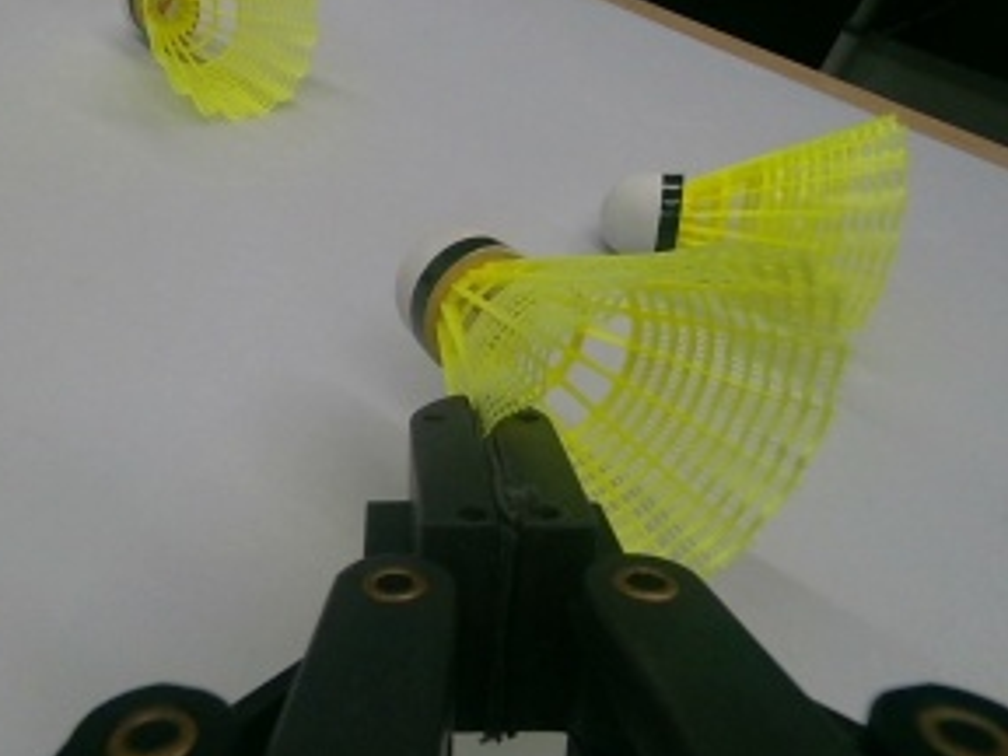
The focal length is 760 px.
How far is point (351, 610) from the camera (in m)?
0.07
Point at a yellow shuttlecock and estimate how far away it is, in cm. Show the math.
Location: (232, 40)
Edge pixels: (155, 54), (309, 54)
Size in pixels = 309 − 155 = 154 px
Actual size ≈ 5.5 cm
Distance from the camera = focal length × actual size ÷ size in pixels = 760 × 5.5 ÷ 154 = 27.1 cm
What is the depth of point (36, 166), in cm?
23.3
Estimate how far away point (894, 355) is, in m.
0.24
